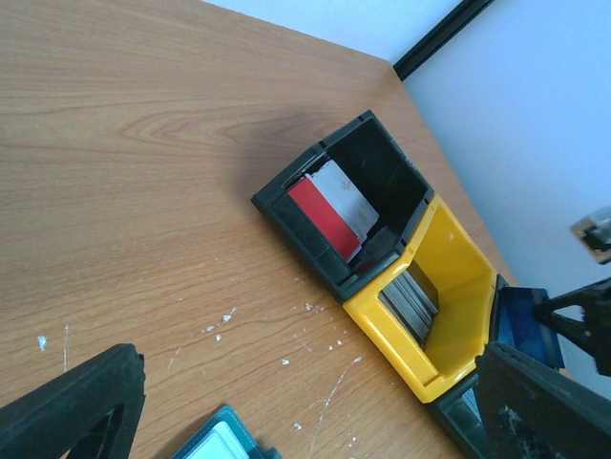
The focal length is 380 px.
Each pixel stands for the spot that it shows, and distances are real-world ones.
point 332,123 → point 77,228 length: 355 mm.
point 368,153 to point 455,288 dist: 191 mm.
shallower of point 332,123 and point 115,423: Point 115,423.
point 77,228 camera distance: 243 mm.
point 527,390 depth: 73 mm.
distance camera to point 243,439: 243 mm.
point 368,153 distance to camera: 427 mm.
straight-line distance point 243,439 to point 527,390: 216 mm.
